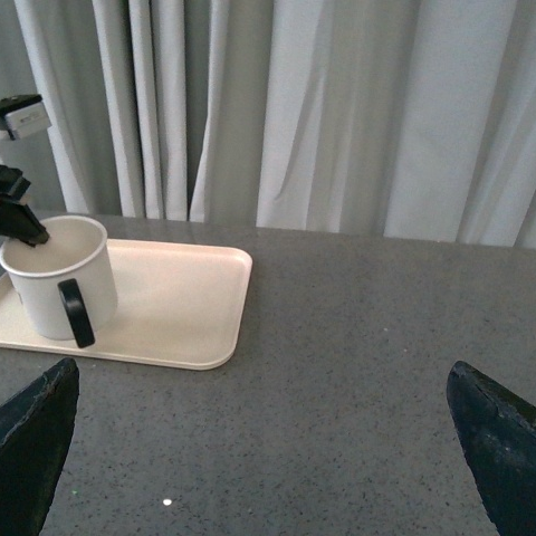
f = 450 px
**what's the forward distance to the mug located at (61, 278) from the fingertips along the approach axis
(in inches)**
approx. 10.6 in

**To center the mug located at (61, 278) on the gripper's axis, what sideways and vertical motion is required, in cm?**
left: 15.8 cm and down: 13.6 cm

